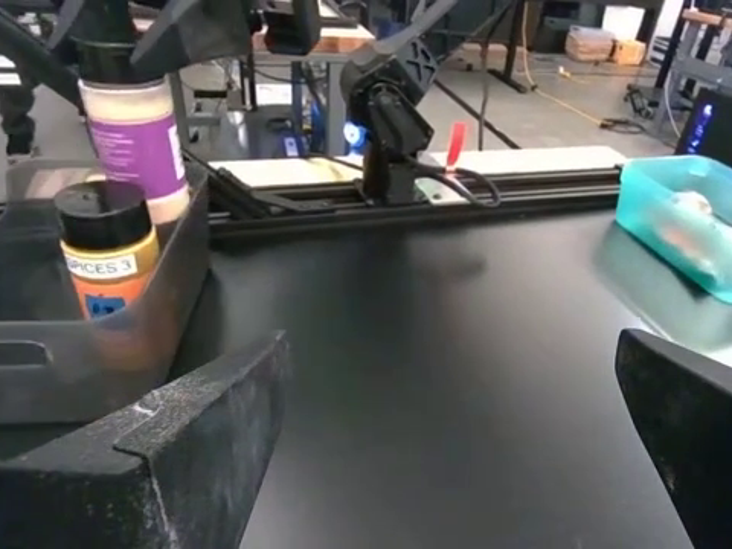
Query: Taking min over x of the image's centre point and the amber jar near <107, 250>, which would be picked, the object or the centre?
Result: The object.
Query: Taking the gripper as zero, is the amber jar near <107, 250>'s sideways error toward the camera's right or left?
Result: Left.
Query: In the camera's view, shifting the gripper which way, left or right, would widen the sideways gap to the purple-labelled jar near <133, 130>?
Result: Right.
